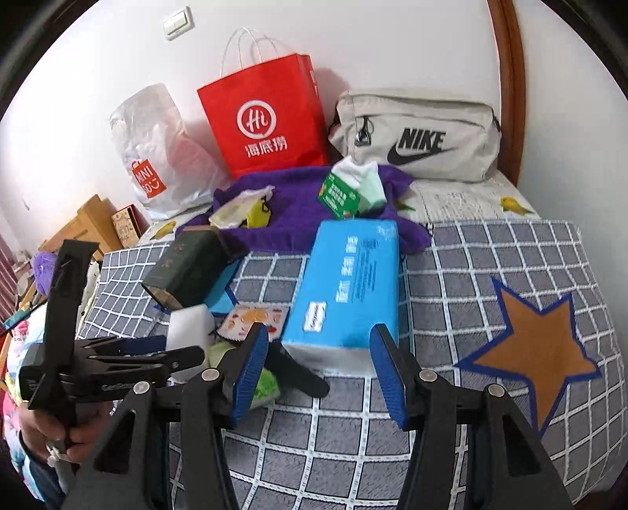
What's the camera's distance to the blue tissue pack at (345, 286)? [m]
Approx. 0.201 m
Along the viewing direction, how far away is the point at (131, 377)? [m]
Approx. 0.109 m
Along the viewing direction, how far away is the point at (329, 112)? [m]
Approx. 0.497 m
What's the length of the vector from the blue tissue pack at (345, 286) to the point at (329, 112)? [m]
Approx. 0.489 m
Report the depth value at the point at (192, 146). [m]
Approx. 0.451 m
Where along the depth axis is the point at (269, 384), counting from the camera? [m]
Approx. 0.187 m
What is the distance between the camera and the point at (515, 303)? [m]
Approx. 0.204 m
